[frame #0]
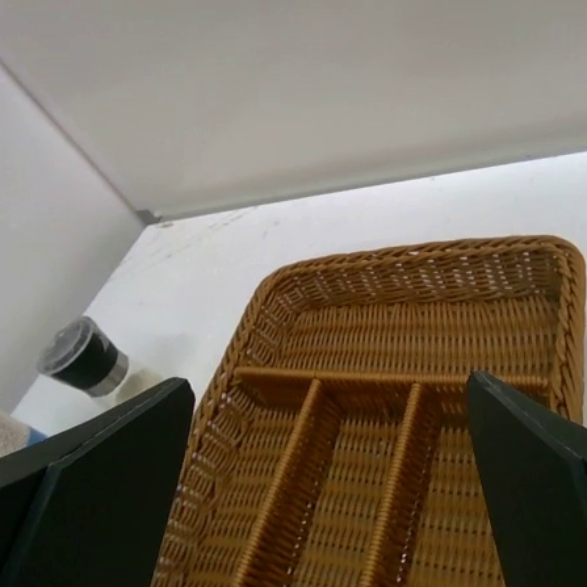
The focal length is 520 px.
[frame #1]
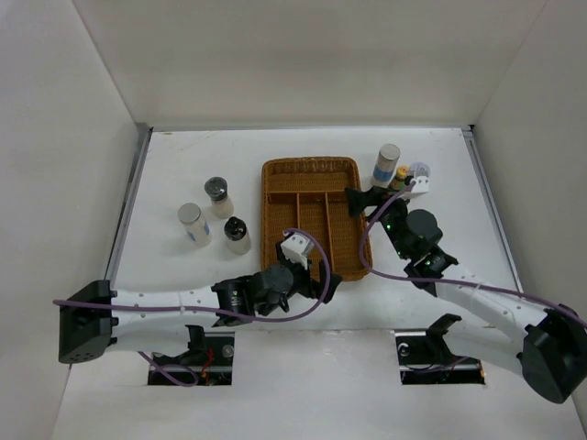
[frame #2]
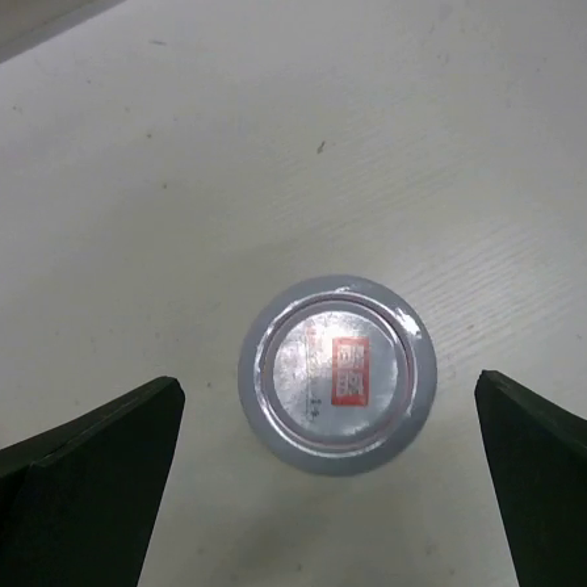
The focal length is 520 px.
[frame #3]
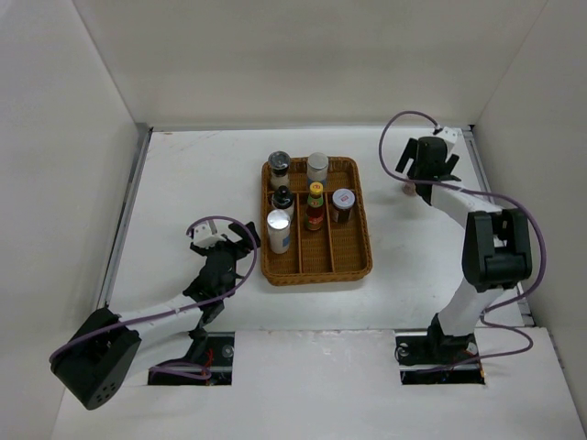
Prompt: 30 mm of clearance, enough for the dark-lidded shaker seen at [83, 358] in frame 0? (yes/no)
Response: No.

